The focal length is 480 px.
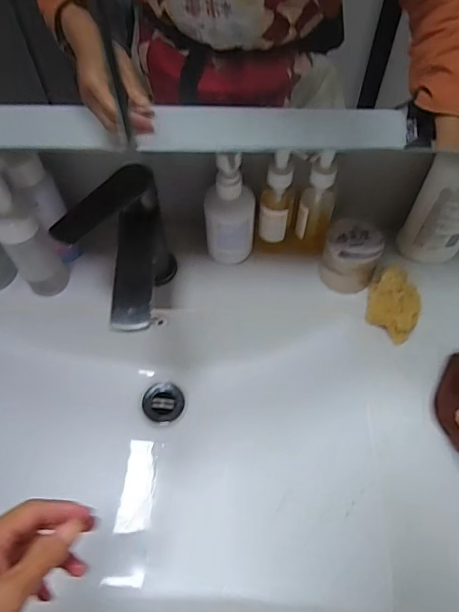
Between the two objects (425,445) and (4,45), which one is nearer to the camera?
(425,445)

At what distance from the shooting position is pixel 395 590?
43.1 centimetres

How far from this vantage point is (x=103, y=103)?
61.6 centimetres

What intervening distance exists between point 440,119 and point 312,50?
32.3 centimetres

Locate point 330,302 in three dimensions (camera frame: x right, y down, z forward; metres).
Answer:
(0.122, -0.004, 0.577)

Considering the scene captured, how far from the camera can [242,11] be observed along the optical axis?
0.635 meters

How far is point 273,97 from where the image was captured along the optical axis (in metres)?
0.783

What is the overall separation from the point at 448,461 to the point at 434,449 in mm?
16

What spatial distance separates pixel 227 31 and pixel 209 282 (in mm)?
362

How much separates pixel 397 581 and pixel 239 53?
2.342 feet

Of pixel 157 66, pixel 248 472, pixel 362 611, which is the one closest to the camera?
pixel 362 611

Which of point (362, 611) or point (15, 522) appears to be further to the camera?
point (362, 611)

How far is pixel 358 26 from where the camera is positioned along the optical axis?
1691mm

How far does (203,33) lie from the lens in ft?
2.221

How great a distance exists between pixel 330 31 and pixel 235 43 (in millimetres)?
215

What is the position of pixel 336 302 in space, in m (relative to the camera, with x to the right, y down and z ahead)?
(0.129, -0.004, 0.575)

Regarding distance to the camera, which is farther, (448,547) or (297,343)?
(297,343)

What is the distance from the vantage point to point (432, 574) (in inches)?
17.24

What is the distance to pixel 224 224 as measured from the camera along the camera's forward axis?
1.737 ft

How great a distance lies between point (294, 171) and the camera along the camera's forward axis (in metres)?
0.512

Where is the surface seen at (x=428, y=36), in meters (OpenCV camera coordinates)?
(0.244, -0.331, 0.585)

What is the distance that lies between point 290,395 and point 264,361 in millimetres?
53

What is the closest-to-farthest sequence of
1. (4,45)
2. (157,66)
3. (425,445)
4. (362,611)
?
(362,611) → (425,445) → (157,66) → (4,45)
